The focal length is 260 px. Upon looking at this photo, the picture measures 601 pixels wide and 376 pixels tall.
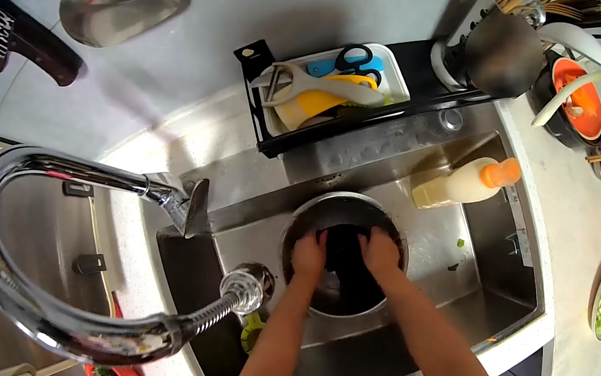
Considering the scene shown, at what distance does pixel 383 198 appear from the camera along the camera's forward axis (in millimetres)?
581

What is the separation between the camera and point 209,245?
59.9 cm

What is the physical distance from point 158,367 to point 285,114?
518 mm

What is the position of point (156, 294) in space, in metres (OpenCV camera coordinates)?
(-0.266, 0.185, 0.393)

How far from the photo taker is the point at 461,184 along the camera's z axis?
0.35 meters

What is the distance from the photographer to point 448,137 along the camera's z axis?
1.207 ft

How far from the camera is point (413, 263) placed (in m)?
0.57

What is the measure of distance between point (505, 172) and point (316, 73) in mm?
275

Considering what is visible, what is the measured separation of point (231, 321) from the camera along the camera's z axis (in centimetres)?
55.3

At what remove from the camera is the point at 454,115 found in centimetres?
37.3

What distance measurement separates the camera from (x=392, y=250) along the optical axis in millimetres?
466

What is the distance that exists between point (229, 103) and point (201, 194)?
156mm

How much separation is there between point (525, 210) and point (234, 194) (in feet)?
1.64

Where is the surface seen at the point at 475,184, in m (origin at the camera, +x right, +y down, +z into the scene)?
(0.268, -0.009, 0.340)

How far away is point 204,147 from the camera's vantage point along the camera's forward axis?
41.9 cm

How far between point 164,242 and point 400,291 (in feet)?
1.40

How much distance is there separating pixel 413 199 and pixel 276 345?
434 mm

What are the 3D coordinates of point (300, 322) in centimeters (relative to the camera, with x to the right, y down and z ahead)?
(-0.4, 22.9, 40.9)
